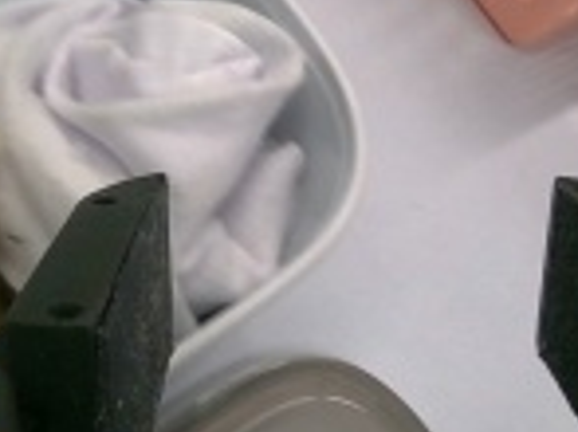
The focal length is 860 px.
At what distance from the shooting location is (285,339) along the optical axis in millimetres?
223

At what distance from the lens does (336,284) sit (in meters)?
0.236

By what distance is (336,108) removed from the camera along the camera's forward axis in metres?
0.164

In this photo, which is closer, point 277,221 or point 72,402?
point 72,402

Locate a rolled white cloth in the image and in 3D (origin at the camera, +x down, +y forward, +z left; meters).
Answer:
[131, 104], at (-0.018, 0.141, 0.026)

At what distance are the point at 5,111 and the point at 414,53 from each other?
0.563 ft

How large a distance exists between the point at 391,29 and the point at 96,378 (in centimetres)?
23.0

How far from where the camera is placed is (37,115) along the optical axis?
14.4 centimetres

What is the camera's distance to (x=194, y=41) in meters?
0.163

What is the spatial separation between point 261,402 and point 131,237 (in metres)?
0.126

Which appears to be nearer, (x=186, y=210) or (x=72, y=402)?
(x=72, y=402)

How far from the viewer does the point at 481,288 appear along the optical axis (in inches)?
9.99

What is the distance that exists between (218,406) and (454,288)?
0.084 meters

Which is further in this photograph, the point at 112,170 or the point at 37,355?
the point at 112,170

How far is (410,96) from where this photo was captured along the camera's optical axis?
27.6 cm

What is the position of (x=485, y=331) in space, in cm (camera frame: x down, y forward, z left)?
(3.4, 24.7, -5.7)

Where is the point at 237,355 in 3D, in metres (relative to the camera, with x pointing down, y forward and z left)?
(0.035, 0.216, 0.013)

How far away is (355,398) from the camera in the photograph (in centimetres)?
22.0
